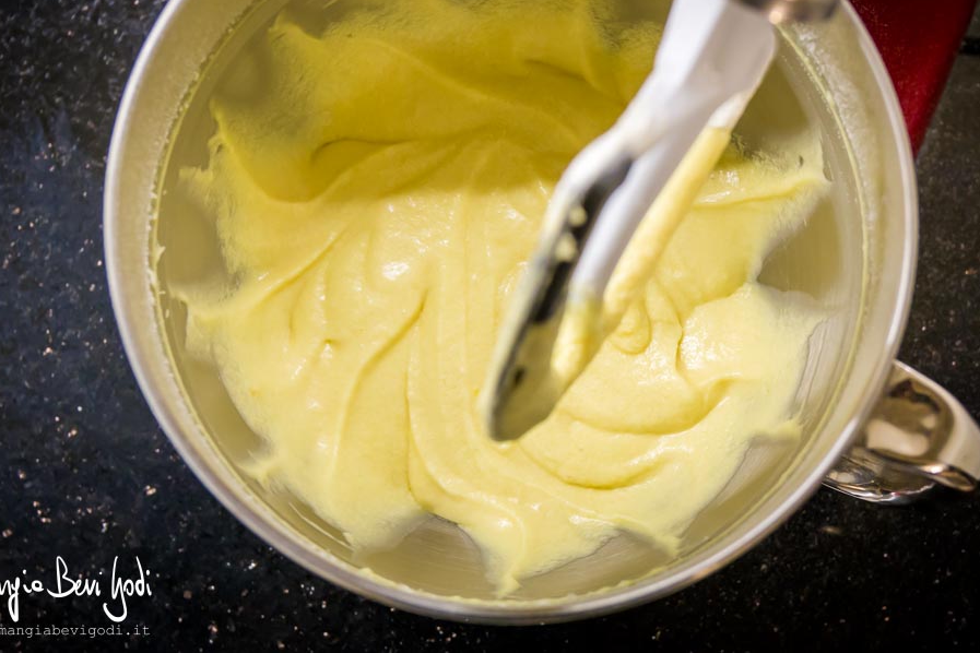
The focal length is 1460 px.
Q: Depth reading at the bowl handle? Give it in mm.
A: 437 millimeters
